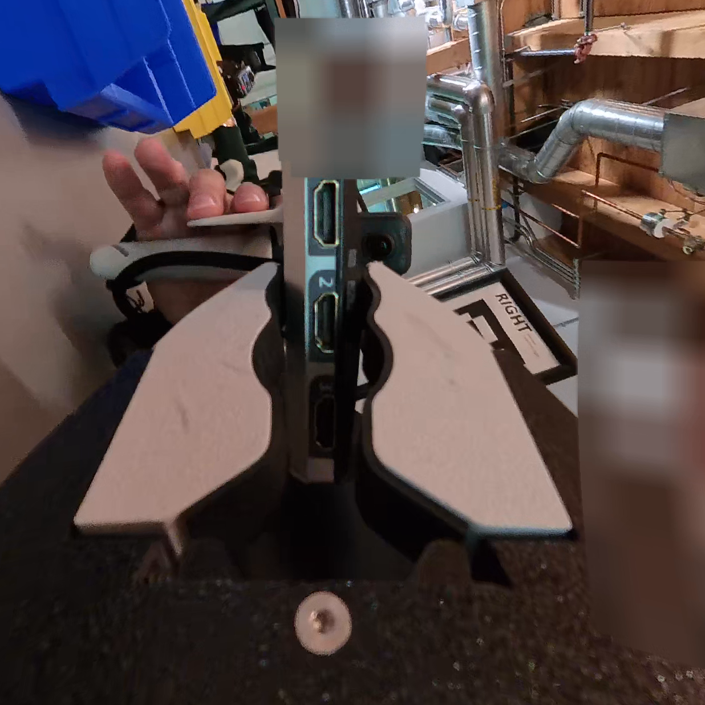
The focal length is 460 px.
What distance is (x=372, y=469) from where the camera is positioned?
0.238 feet

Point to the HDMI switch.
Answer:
(324,211)

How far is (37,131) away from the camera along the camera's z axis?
0.859 ft

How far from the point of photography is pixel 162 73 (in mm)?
394

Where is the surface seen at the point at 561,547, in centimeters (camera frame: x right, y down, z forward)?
(2.7, 2.5, 6.5)

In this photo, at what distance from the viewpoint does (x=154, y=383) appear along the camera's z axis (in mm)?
84

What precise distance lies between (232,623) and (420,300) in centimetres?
7.6

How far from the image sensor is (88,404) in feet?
0.260

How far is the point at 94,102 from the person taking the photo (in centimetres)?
24.8

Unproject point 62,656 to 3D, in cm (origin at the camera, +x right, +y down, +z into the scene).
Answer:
(-2.9, 3.0, 4.8)

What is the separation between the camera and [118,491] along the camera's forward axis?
0.067 meters

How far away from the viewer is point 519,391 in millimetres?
87

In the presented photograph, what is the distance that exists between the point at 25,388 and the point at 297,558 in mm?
259

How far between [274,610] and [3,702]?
0.026m
